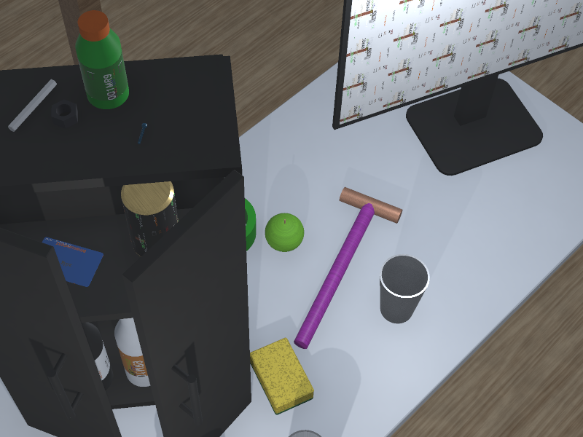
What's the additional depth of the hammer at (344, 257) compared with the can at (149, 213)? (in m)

0.5 m

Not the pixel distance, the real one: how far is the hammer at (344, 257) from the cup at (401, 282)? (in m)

0.1 m

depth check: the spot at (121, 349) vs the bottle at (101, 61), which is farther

the spot at (121, 349)

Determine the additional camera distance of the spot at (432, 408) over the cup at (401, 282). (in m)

0.9 m

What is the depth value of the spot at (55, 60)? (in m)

3.1 m

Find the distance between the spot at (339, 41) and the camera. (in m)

3.2 m

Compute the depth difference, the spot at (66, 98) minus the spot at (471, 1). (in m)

-0.5 m

